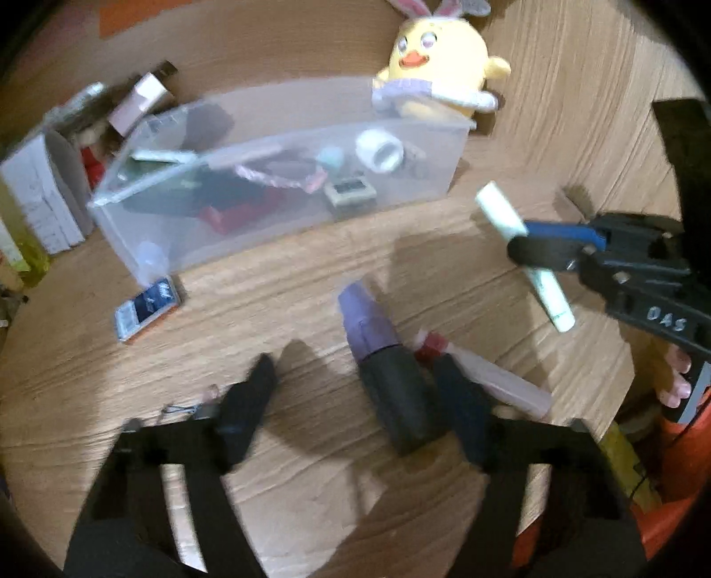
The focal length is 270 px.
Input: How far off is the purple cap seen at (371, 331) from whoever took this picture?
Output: about 125 mm
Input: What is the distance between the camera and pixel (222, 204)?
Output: about 138 mm
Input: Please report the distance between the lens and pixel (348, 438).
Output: about 111 mm
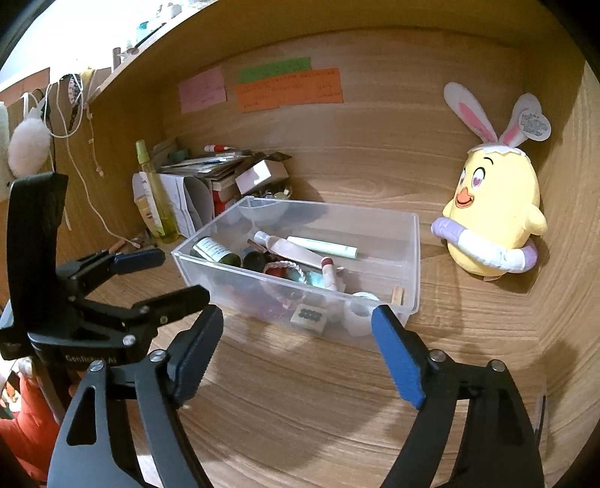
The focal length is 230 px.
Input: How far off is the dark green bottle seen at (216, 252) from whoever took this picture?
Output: about 251 mm
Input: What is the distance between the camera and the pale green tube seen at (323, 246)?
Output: about 330 mm
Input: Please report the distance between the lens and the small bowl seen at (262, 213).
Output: about 364 mm
